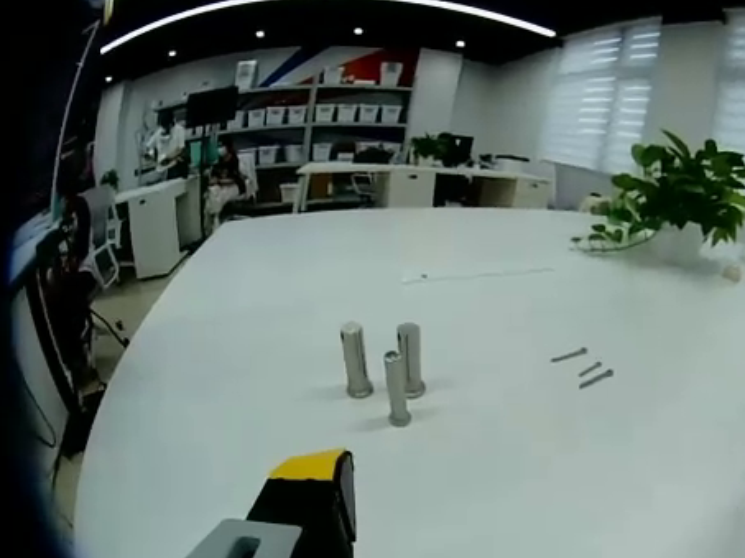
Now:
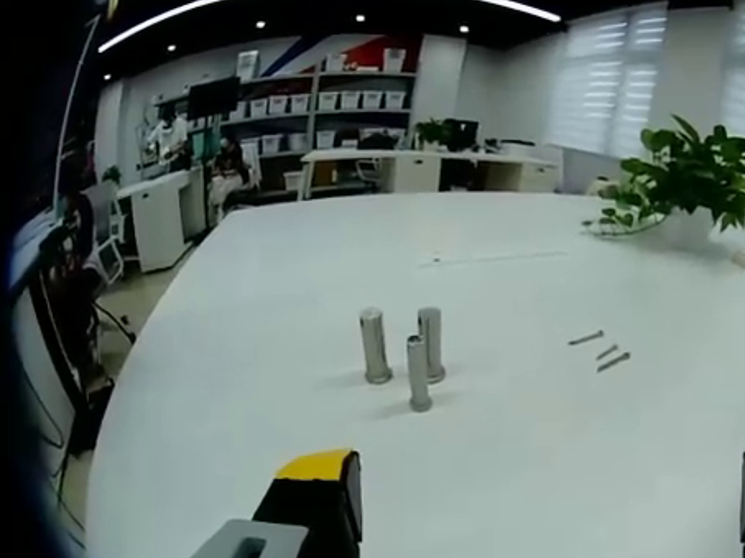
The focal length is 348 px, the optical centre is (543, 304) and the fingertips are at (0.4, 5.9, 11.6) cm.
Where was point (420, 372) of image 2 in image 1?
[399, 387]
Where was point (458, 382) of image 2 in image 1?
[440, 397]
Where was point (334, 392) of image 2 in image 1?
[319, 404]
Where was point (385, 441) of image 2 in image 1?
[372, 452]
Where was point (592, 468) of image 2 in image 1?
[575, 484]
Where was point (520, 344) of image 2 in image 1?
[504, 360]
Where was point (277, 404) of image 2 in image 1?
[263, 413]
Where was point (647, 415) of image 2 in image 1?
[631, 431]
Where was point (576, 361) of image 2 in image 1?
[561, 377]
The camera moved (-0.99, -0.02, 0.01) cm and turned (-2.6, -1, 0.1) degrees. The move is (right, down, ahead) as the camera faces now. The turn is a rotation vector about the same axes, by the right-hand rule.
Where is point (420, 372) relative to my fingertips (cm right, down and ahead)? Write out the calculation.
In image 1: (399, 387)
Lens distortion: too large to triangulate
Estimated depth ≈ 24.1 cm
Right of the camera ≈ -9.0 cm
Down from the camera ≈ 5.0 cm
From the fingertips = (right, down, depth) − fingertips = (-9.0, 5.0, 24.1) − (0.4, 5.9, 11.6) = (-9.4, -0.9, 12.5) cm
Between the fingers? no
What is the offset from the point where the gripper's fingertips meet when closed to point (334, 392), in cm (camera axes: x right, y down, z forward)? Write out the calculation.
In image 1: (319, 404)
Lens distortion: too large to triangulate
Estimated depth ≈ 24.7 cm
Right of the camera ≈ -17.6 cm
Down from the camera ≈ 7.4 cm
From the fingertips = (right, down, depth) − fingertips = (-17.6, 7.4, 24.7) − (0.4, 5.9, 11.6) = (-18.0, 1.5, 13.1) cm
Between the fingers? no
